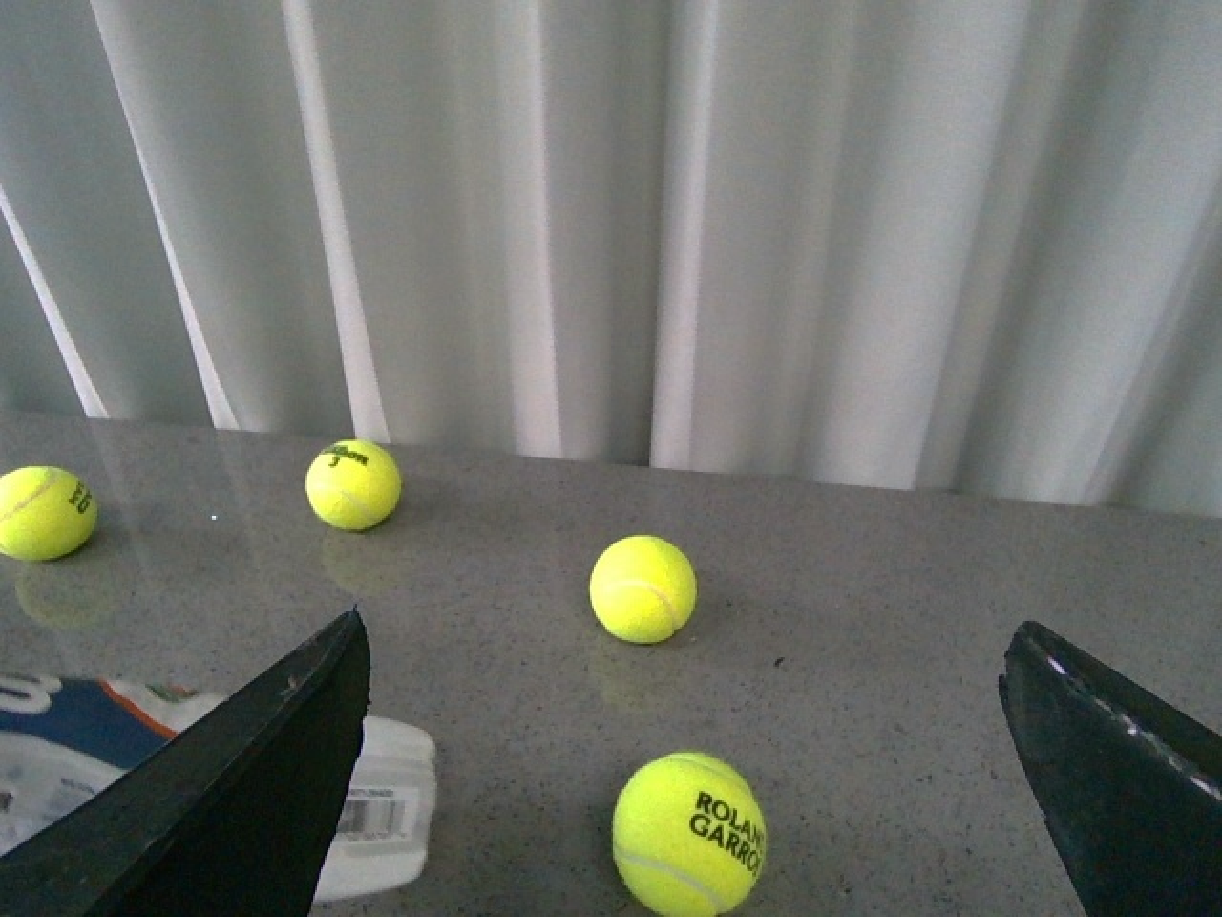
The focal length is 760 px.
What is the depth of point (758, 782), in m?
0.403
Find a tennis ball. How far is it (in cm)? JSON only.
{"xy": [690, 835], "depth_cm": 30.5}
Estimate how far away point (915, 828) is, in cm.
38.1
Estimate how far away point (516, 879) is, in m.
0.353
